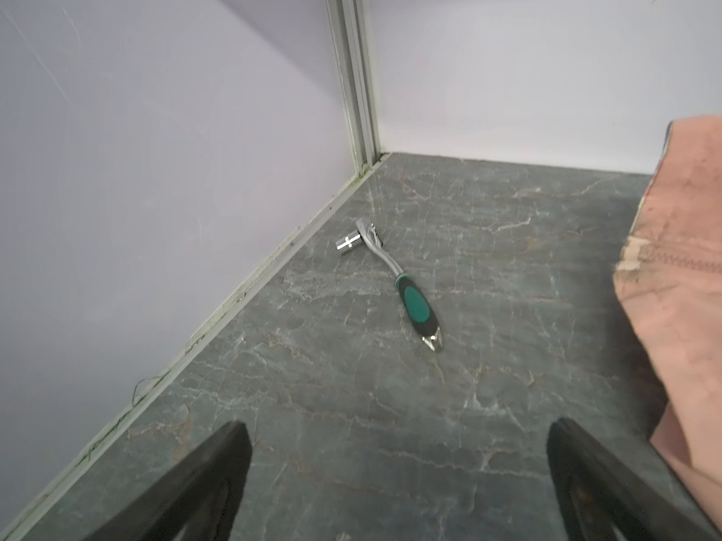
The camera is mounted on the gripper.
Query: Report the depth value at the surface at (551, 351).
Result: 194 millimeters
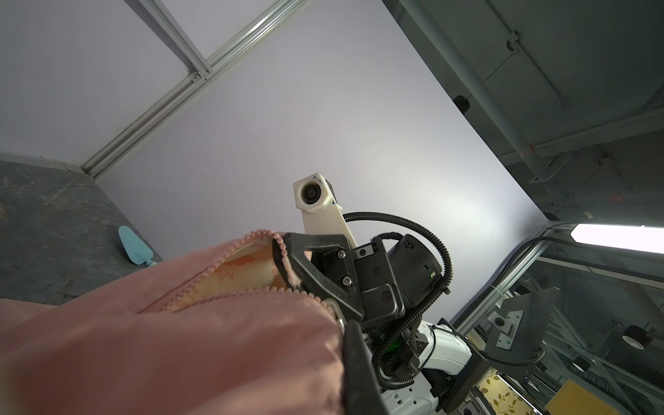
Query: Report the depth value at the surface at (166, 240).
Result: 648 millimeters
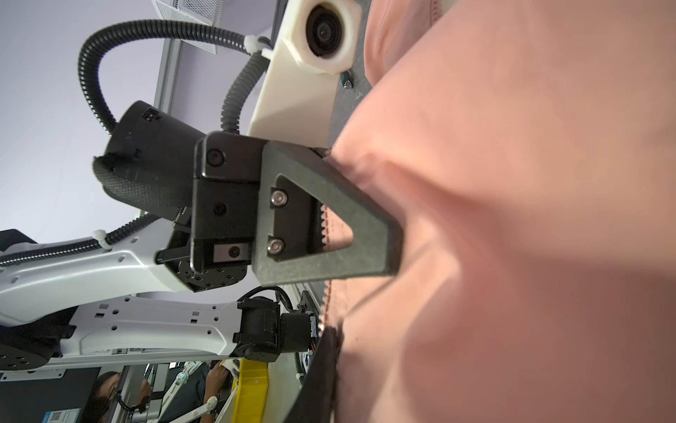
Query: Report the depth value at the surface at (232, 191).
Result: 117 millimeters
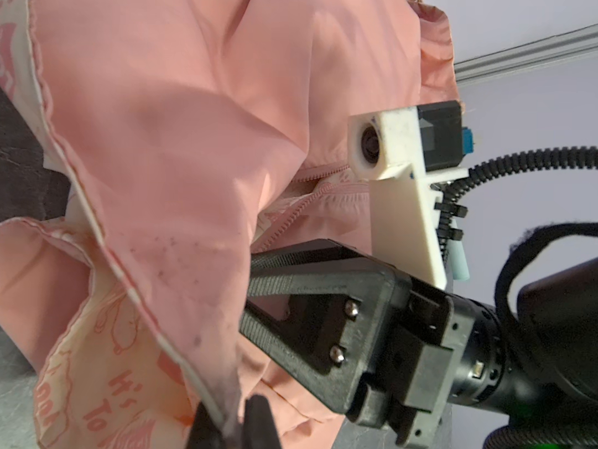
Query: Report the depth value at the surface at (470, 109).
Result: 842 millimeters
